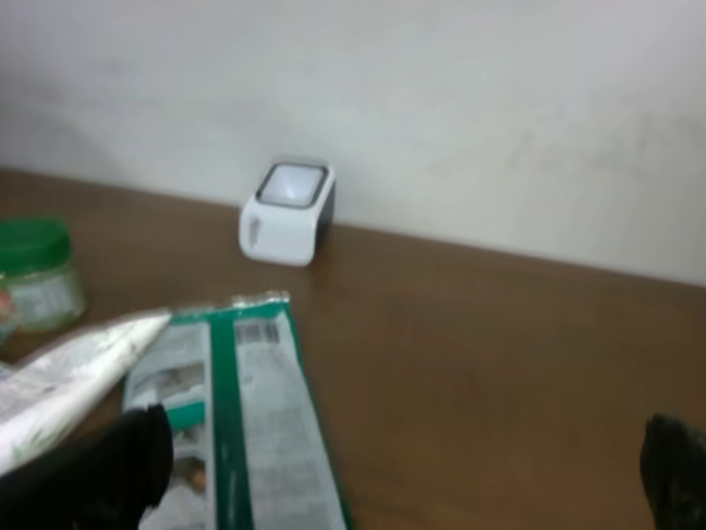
jaw tip to the barcode at 256,330 distance (millimeters) ... 347
the green-lidded jar approach depth from the fingertips (millimeters) ... 277
the green-lidded jar side-to-side offset from the fingertips (millimeters) ... left: 302
fingertip plane to the teal packet at 219,368 (millimeters) ... 233
